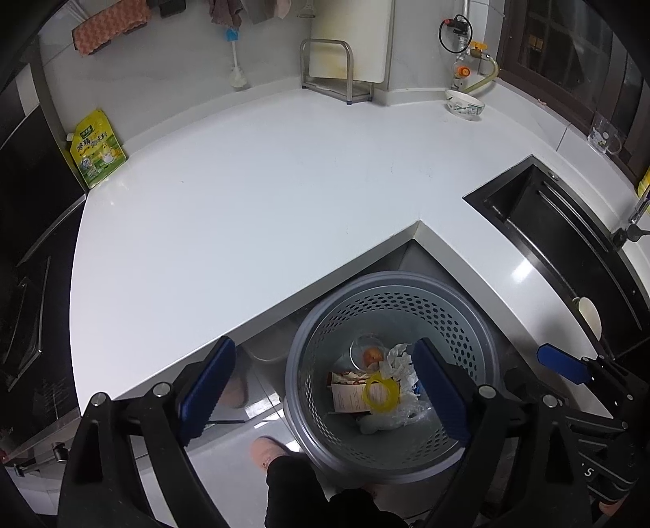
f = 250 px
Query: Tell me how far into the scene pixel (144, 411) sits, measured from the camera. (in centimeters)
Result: 5.4
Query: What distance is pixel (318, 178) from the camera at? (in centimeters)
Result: 33.2
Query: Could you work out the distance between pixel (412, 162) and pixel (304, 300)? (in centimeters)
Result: 28.4
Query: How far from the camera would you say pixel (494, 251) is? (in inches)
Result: 10.3
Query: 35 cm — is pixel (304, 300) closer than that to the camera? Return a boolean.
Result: true
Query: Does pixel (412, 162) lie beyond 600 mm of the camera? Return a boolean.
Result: false
